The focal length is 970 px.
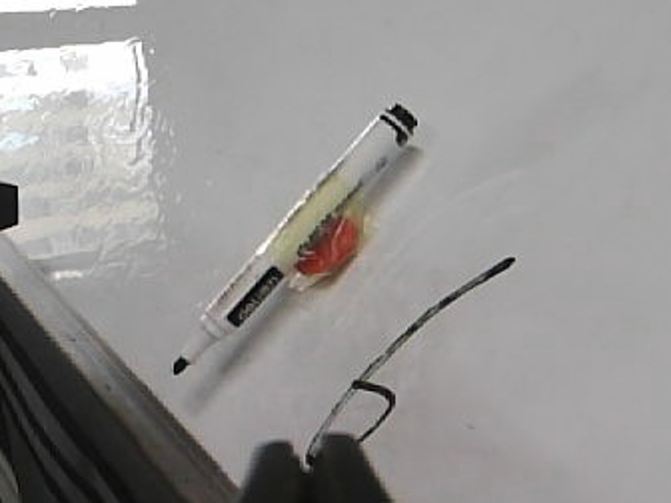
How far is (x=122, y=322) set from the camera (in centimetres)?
46.6

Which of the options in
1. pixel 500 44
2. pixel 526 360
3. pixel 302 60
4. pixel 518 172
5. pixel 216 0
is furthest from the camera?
pixel 216 0

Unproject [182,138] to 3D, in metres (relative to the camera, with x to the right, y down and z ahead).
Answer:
(-0.083, -0.061, 0.529)

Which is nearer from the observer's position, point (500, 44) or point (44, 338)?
point (500, 44)

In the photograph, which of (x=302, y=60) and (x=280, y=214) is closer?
(x=280, y=214)

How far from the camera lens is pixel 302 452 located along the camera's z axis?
13.65 inches

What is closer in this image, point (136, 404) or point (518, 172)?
point (518, 172)

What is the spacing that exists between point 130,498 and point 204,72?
0.241 meters

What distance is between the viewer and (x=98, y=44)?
656 millimetres

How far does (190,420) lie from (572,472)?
170 millimetres

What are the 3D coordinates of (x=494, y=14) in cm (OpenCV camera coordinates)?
(6.8, -10.2, 42.3)

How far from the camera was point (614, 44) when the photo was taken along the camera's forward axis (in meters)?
0.371

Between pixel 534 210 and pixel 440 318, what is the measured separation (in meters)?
0.051

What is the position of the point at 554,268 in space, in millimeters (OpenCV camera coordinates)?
(73, 6, 331)

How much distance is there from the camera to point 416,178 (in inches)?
15.60

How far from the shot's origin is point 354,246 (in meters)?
0.396

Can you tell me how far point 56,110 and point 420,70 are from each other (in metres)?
0.306

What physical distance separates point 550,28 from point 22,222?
1.128ft

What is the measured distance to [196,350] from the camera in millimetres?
394

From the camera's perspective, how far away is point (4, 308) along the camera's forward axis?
23.13 inches

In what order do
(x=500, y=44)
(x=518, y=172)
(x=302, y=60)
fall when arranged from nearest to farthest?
(x=518, y=172), (x=500, y=44), (x=302, y=60)

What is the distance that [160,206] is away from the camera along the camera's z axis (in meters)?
0.504

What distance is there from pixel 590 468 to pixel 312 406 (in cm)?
11.3
